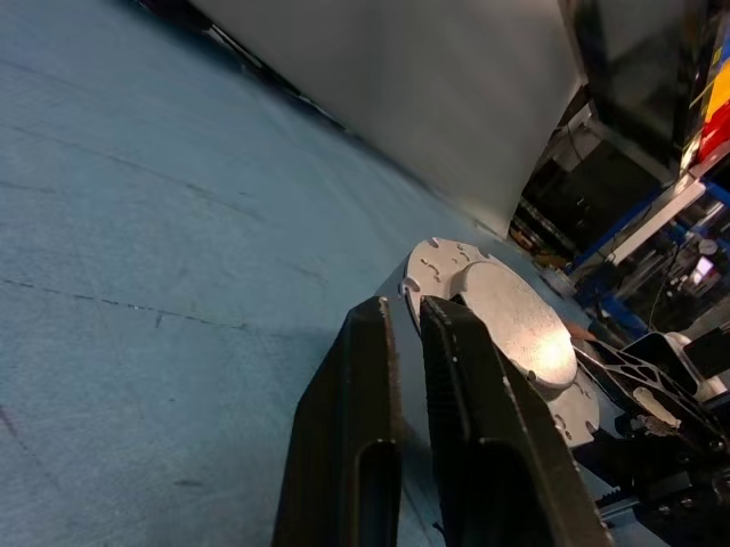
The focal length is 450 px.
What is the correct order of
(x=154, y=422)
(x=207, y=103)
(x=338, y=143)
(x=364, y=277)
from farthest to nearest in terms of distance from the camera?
(x=338, y=143), (x=207, y=103), (x=364, y=277), (x=154, y=422)

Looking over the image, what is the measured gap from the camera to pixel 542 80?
895 millimetres

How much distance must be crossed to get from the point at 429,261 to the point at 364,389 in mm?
104

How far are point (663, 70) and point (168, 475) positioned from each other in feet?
3.56

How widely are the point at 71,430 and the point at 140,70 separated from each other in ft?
0.90

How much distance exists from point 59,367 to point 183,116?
219 mm

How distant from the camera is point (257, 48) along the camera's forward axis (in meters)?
0.51

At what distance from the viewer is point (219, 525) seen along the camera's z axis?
0.352 ft

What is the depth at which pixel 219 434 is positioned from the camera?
0.418ft

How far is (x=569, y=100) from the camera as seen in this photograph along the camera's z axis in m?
1.00

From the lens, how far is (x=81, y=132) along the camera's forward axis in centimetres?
19.4

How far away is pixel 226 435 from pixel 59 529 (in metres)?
0.05

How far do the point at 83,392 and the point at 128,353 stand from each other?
0.73 inches

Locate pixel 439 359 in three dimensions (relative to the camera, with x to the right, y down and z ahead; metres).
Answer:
(0.013, 0.014, 0.076)

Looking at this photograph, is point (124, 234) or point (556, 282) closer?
point (124, 234)

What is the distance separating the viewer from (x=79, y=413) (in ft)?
0.35

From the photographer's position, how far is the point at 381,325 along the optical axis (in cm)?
7.9

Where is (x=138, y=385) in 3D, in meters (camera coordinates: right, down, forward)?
(-0.062, 0.030, 0.122)

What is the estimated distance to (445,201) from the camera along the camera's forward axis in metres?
0.87

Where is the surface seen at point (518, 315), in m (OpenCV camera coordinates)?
(0.053, 0.013, 0.156)

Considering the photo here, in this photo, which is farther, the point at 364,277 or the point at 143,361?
the point at 364,277

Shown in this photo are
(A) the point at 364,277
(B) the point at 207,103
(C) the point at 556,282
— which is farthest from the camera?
(C) the point at 556,282

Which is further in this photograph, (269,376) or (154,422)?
(269,376)
